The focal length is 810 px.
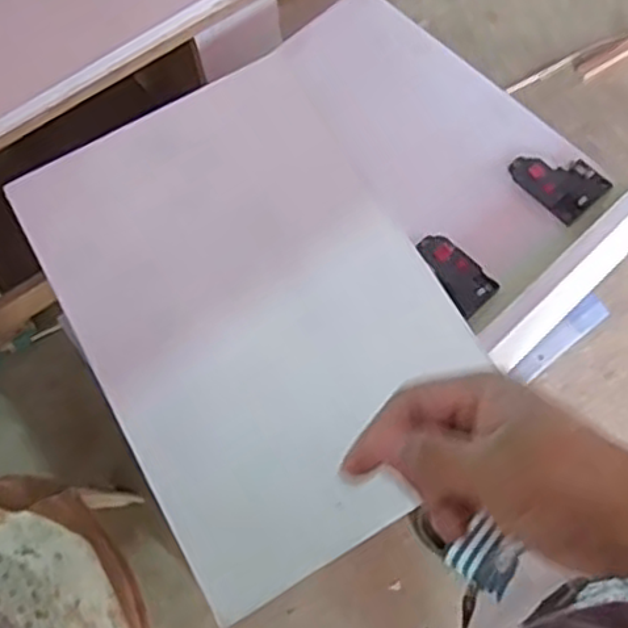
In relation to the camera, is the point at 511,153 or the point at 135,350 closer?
the point at 135,350

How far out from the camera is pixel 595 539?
33.3 centimetres

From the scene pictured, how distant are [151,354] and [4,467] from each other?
0.804 meters

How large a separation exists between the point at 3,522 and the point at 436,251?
475mm

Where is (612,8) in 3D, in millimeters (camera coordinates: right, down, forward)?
(564, -575, 1469)

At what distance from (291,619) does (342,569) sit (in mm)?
94

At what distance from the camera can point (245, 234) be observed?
1.720 ft

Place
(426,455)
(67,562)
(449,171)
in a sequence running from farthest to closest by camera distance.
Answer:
(449,171) > (67,562) > (426,455)

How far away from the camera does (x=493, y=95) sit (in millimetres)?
865

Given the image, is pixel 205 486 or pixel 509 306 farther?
pixel 509 306

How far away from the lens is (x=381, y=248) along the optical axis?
534 mm

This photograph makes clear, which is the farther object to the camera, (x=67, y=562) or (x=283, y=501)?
(x=67, y=562)

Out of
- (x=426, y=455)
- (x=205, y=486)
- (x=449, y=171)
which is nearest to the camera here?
(x=426, y=455)

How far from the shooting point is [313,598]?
1152 millimetres

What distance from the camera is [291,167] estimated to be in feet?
1.756

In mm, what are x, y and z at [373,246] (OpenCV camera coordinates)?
(40, -45, 534)

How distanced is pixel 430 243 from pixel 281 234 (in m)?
0.318

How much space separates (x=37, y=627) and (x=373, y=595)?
519mm

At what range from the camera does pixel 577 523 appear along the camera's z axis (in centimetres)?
33.1

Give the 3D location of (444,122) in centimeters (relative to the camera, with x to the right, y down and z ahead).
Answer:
(14.1, -20.6, 85.6)

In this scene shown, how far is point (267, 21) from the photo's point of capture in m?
1.009

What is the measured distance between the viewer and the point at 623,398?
1.193 m

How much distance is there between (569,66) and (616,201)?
661mm
